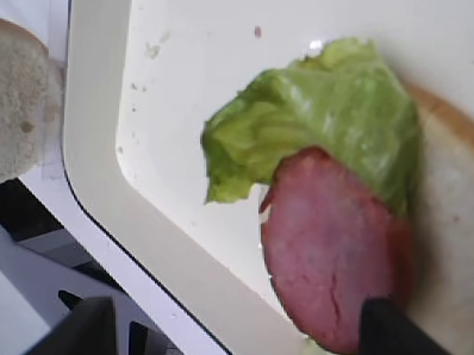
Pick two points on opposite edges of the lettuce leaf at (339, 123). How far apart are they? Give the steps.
Physical size ≈ 5.5 cm
Edge pixels: (213, 115), (419, 129)
Size in pixels = √((419 - 213)² + (129 - 115)²) = 206 px
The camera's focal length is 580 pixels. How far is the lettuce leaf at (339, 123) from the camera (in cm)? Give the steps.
Distance = focal length · physical size / size in pixels = 580 · 5.5 / 206 = 15.5 cm
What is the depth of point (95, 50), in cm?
25.6
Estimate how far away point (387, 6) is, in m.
0.167
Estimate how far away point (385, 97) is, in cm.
14.7
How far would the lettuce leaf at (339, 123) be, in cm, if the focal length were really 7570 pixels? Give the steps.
Distance = focal length · physical size / size in pixels = 7570 · 5.5 / 206 = 202.1 cm
